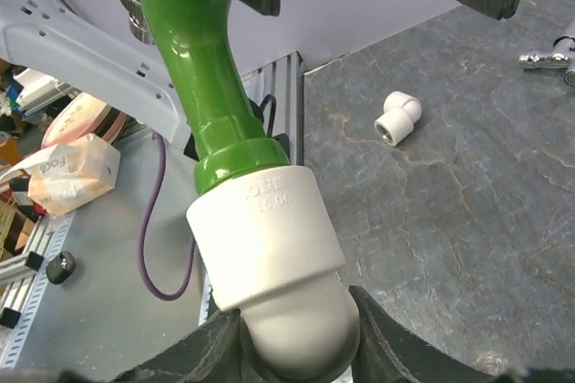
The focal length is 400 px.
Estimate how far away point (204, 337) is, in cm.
9.9
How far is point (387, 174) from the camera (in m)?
0.47
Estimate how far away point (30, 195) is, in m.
0.71
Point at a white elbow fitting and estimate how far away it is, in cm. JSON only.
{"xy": [402, 108], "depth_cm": 46.5}
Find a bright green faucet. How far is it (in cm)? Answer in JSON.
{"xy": [187, 24], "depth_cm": 11.0}
